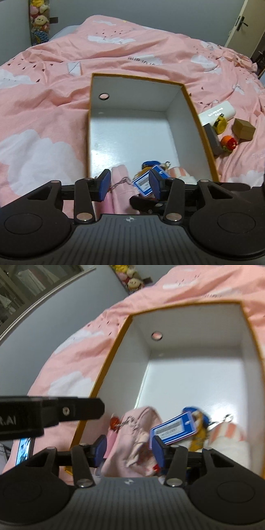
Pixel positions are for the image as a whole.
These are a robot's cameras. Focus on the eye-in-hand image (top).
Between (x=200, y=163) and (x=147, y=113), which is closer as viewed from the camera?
(x=200, y=163)

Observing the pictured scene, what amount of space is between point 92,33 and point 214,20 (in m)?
1.88

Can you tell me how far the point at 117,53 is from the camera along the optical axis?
511 mm

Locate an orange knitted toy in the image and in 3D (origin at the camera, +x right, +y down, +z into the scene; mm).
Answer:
(228,142), at (257, 25, 349)

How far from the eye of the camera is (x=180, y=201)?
0.235ft

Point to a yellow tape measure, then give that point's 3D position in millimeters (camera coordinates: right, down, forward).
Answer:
(220,123), at (248, -28, 383)

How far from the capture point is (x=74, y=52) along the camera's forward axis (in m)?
0.45

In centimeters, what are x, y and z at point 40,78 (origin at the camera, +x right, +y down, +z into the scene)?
(-25.2, -14.9, 34.4)

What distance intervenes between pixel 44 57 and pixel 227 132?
0.62m

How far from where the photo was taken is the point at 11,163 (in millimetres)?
157

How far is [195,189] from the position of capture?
0.289 ft

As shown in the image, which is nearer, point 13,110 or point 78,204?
point 78,204

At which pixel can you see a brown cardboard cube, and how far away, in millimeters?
[244,128], 349 millimeters

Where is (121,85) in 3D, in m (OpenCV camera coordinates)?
(-0.022, -0.096, 0.302)

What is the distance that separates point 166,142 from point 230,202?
296 mm

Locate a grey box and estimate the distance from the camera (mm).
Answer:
(213, 138), 343 mm

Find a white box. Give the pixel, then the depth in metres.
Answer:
(219,111), 0.422 metres

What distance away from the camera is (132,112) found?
0.38 metres

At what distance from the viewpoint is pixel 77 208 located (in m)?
0.07

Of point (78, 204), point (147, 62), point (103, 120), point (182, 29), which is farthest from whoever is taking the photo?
point (182, 29)

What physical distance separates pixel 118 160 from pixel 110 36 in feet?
1.99

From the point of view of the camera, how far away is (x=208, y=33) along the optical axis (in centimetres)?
161.6

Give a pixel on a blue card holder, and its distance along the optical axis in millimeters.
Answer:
(143,183), 243 millimeters
